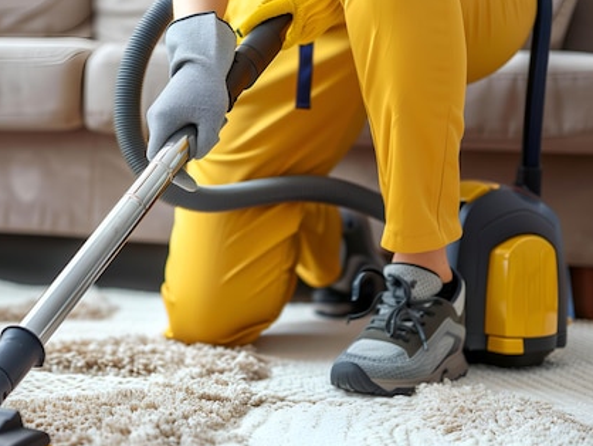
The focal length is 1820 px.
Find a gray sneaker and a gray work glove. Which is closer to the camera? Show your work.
Gray sneaker: at (406, 337), depth ≈ 249.7 cm
Gray work glove: at (193, 83), depth ≈ 226.5 cm
Comparison: 226.5 < 249.7
Closer to the camera: gray work glove
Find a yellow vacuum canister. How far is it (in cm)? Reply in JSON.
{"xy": [511, 276], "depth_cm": 263.3}
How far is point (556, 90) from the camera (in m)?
2.984
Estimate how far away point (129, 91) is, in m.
2.504
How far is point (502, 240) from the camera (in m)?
2.651
